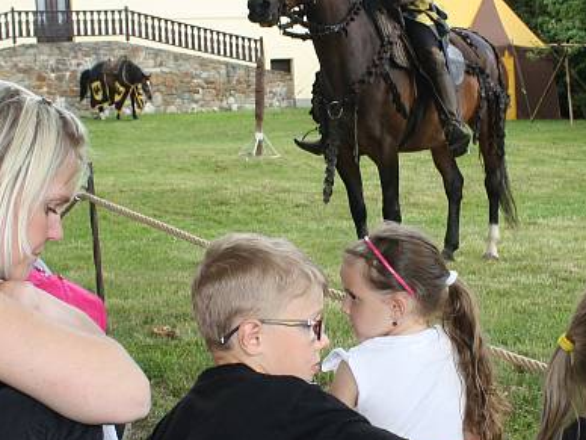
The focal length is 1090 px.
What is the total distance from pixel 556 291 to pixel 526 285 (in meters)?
0.31

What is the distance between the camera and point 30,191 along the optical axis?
2.35 metres

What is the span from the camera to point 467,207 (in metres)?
12.4

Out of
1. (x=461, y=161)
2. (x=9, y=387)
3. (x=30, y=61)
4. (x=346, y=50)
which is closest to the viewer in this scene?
(x=9, y=387)

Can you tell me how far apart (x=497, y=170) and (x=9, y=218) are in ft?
26.5

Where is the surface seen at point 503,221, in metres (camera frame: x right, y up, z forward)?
(2.19, -0.02, 11.23)

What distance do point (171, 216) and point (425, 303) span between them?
906 cm

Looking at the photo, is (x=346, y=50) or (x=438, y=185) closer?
(x=346, y=50)

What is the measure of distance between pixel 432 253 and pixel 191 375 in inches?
94.4

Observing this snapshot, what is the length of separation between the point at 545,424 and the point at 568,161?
15.3 meters

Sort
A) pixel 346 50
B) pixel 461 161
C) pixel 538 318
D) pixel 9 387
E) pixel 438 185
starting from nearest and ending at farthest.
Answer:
pixel 9 387 → pixel 538 318 → pixel 346 50 → pixel 438 185 → pixel 461 161

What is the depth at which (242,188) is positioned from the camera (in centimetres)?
1439

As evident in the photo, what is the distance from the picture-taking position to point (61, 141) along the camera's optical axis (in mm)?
2407

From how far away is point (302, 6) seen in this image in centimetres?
819

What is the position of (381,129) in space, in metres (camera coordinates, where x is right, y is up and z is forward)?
(0.69, 0.71, 8.46)

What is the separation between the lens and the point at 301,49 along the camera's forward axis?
130 ft

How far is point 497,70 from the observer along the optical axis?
10.2 metres

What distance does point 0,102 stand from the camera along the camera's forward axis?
93.6 inches

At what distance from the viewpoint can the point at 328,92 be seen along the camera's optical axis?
8.33 metres

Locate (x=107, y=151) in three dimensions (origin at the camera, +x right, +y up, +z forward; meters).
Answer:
(-3.48, 1.28, 20.82)

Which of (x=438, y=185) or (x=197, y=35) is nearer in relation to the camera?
(x=438, y=185)

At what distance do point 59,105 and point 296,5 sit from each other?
18.5ft

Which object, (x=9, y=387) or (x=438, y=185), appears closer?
(x=9, y=387)
